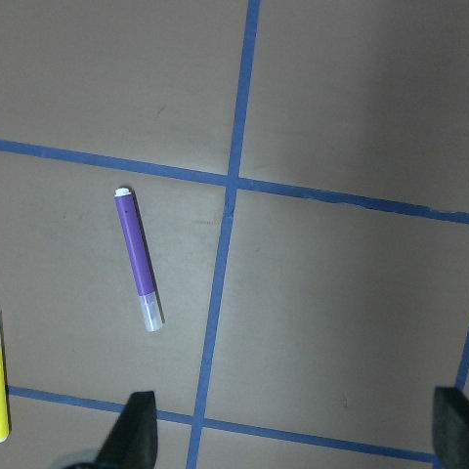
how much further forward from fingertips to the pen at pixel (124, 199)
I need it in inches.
9.7in
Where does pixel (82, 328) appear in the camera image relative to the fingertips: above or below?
above
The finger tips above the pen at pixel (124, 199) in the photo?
no
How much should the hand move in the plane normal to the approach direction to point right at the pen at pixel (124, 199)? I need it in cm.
13.1cm to the left; 6.2cm up
